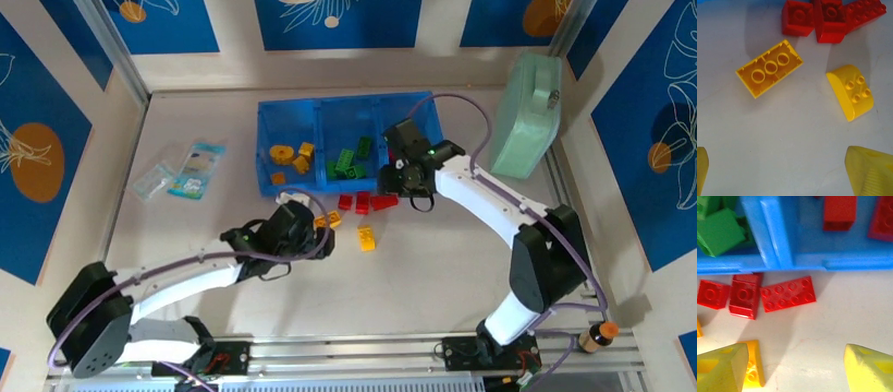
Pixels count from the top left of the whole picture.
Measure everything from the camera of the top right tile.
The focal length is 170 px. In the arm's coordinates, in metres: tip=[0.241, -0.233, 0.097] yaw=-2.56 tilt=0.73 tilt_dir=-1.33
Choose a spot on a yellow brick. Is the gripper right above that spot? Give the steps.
Yellow brick: at (769, 68)
Spot straight below the gripper: (753, 145)
Error right in the picture ~ 0.011 m
Error up in the picture ~ 0.074 m
Picture right, in the arm's axes = (cos(yaw), sin(yaw)) = (cos(-2.56), sin(-2.56)) = (-0.836, -0.549)
Picture up, in the arm's axes = (-sin(yaw), cos(yaw)) = (0.549, -0.836)
Move = error right * picture right + error up * picture up = 0.011 * (-0.836, -0.549) + 0.074 * (0.549, -0.836) = (0.031, -0.068) m
Target = tip + move = (0.241, -0.233) + (0.031, -0.068) = (0.272, -0.301) m
Length of the move = sqrt(0.031**2 + (-0.068)**2) = 0.075 m
Lined up (within 0.02 m)? 0.075 >= 0.02, so no
